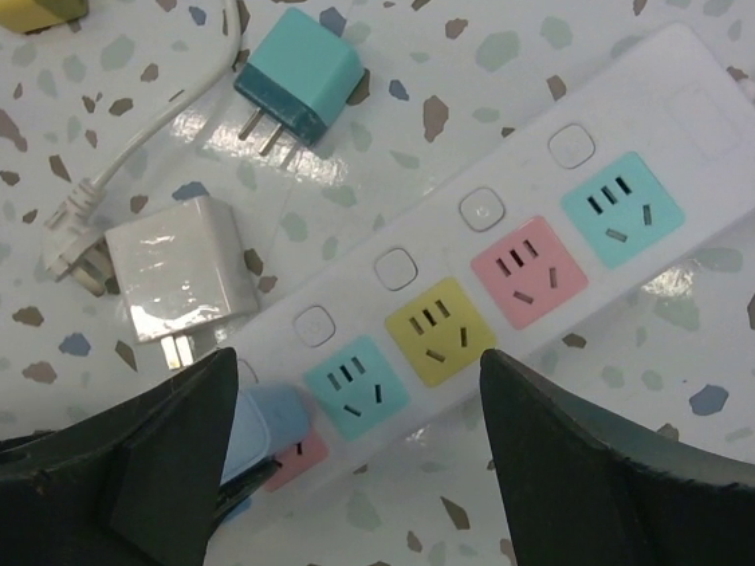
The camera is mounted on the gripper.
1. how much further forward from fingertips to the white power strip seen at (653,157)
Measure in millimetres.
approximately 86 mm
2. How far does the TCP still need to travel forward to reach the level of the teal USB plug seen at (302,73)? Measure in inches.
approximately 5.4 in
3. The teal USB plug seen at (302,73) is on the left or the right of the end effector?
left
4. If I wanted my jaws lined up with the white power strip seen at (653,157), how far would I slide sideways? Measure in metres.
right: 0.112 m
